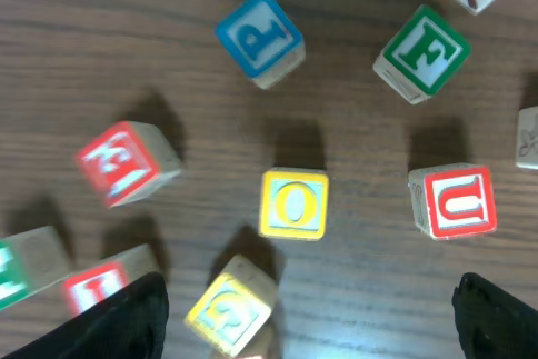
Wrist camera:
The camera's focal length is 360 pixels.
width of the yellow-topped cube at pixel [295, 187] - 3.0 cm
